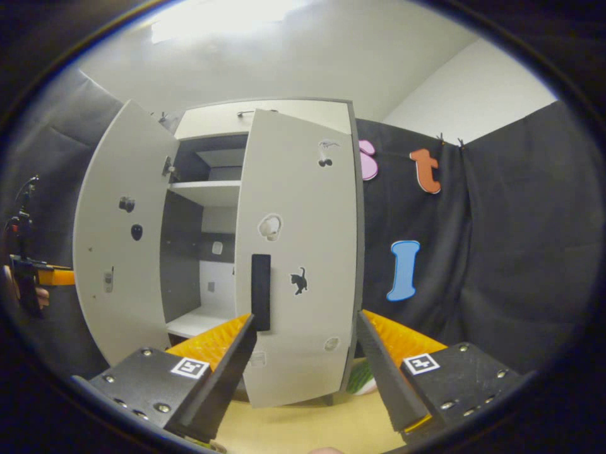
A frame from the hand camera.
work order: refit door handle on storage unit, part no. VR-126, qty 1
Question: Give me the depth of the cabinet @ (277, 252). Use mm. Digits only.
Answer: 368

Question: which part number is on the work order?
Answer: VR-126

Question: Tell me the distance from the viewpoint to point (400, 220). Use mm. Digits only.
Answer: 832

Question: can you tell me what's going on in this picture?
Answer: a gripper with black and orange jaws is facing a pale cabinet with its doors open, with dark fabric hung around it.

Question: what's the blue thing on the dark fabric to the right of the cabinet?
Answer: it's a blue cutout shaped like a letter i.

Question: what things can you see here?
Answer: cabinet, stickers, colorful letters, dark curtains, gripper jaws

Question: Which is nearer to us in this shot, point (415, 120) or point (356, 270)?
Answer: point (356, 270)

